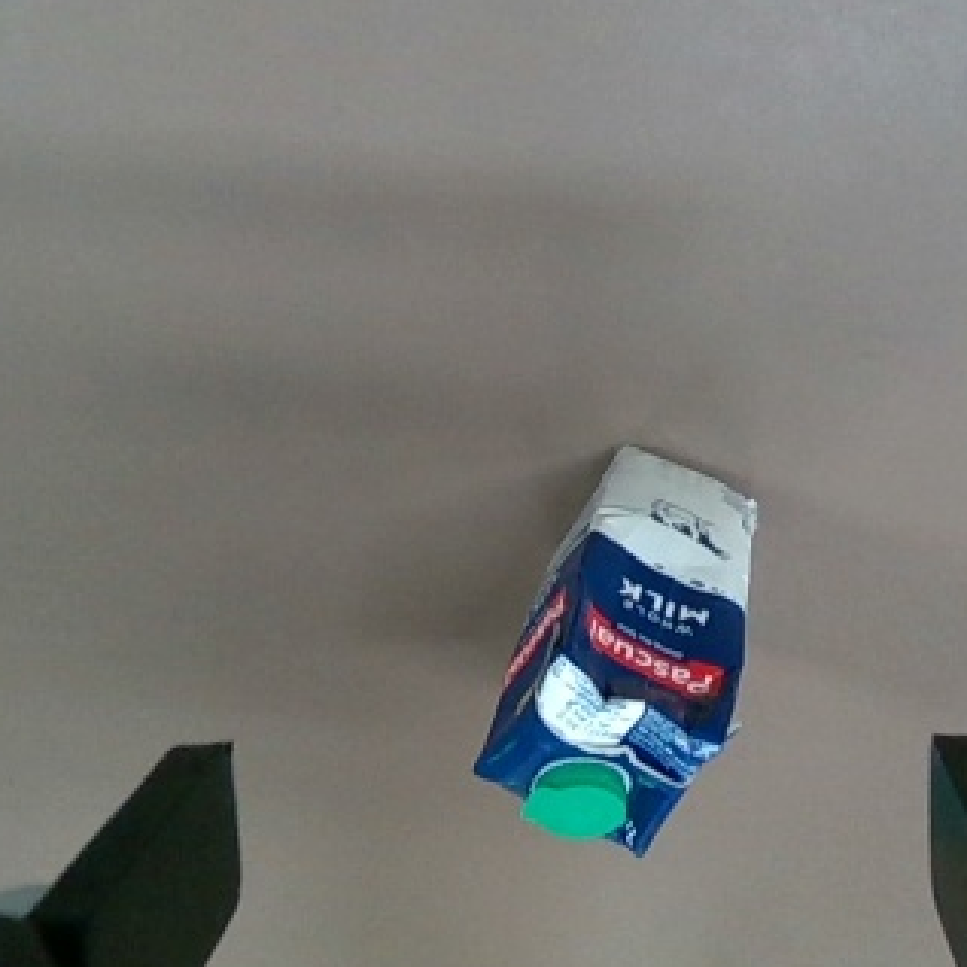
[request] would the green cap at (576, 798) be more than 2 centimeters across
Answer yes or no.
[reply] yes
